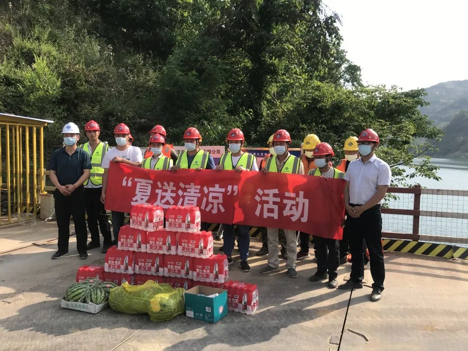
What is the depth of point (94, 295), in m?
4.05
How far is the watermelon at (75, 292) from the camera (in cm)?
409.0
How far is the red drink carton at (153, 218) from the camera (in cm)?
457.0
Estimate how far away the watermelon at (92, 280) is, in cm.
429.3
